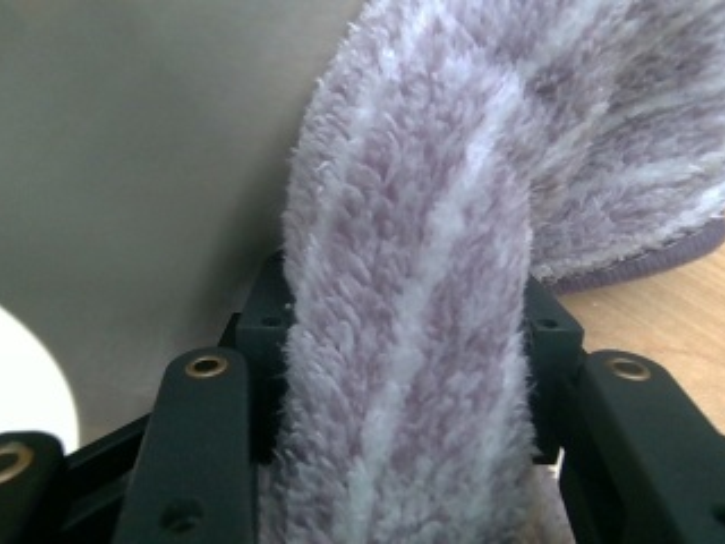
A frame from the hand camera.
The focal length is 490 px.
The distance separating pixel (345, 318) and the cloth at (413, 318) is roughly 9 millimeters.
The depth of pixel (488, 73) is 72 millimeters.
The camera is separated from pixel (467, 393) by 66 millimeters.
